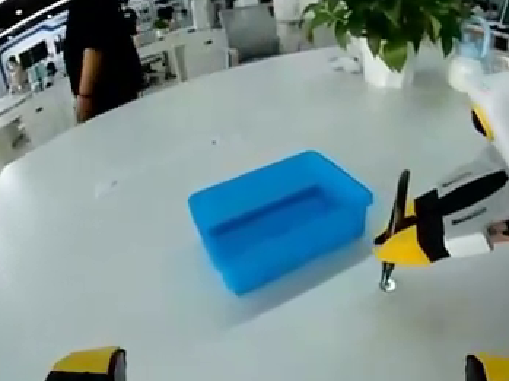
**Reading the photo right to left like a line of Arabic text, do you come to the potted plant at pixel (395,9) before or after the photo's centre?**
Before.

**Reading the photo right to left like a line of Arabic text, do you come to the potted plant before or after the photo's centre?**
Before.

